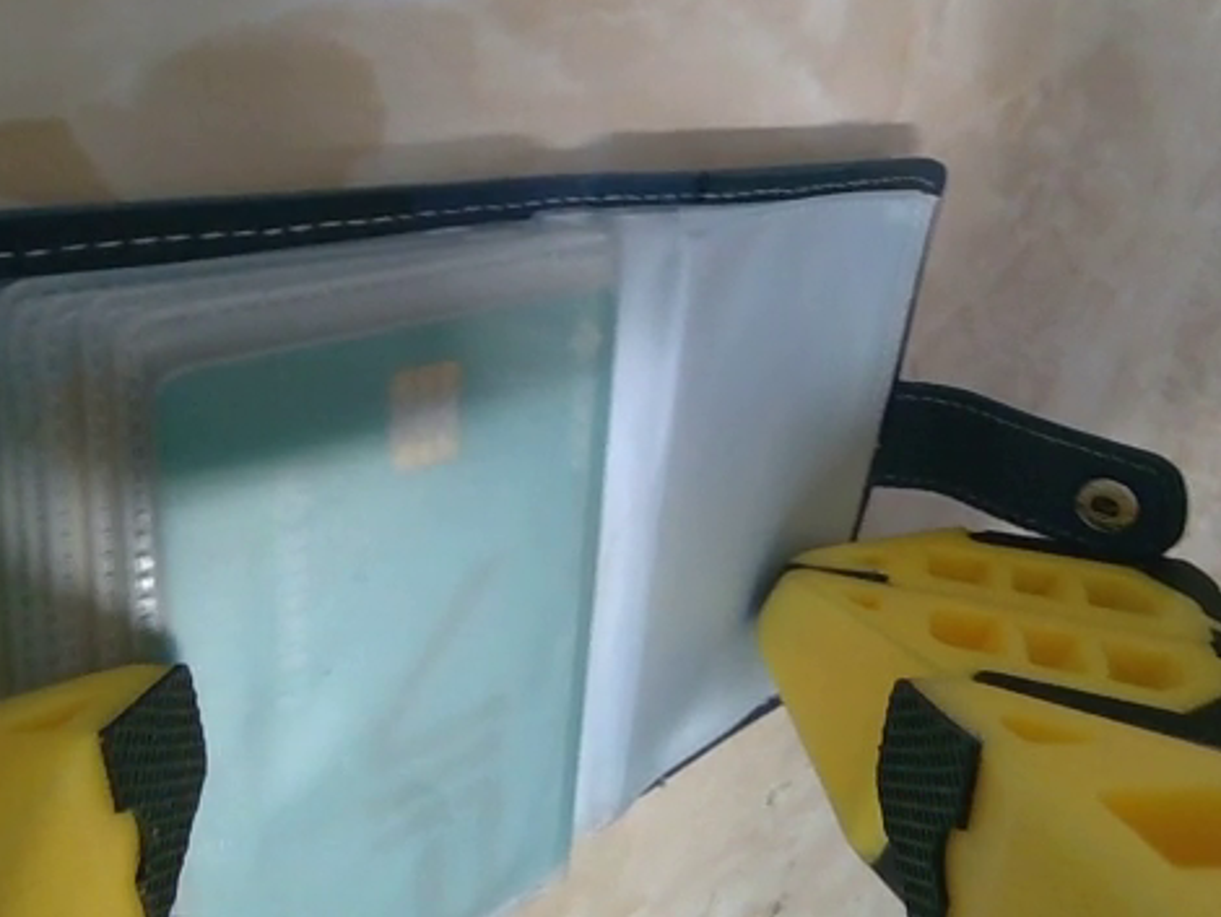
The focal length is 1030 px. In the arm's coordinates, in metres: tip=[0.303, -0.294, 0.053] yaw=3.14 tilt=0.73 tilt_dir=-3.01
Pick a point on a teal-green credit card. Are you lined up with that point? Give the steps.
Teal-green credit card: pixel (383, 603)
Spot straight below the gripper: (395, 607)
Error right in the picture ≈ -0.001 m
Error up in the picture ≈ 0.001 m
Picture right, in the arm's axes = (cos(yaw), sin(yaw)) = (cos(3.14), sin(3.14)) = (-1.000, 0.002)
Picture up, in the arm's axes = (-sin(yaw), cos(yaw)) = (-0.002, -1.000)
Move = error right × picture right + error up × picture up = -0.001 × (-1.000, 0.002) + 0.001 × (-0.002, -1.000) = (0.001, -0.001) m
New position = tip + move = (0.303, -0.294) + (0.001, -0.001) = (0.304, -0.295) m
Distance to move = √(0.001² + (-0.001)²) = 0.001 m
Lined up (within 0.02 m)? 0.001 < 0.02, so yes
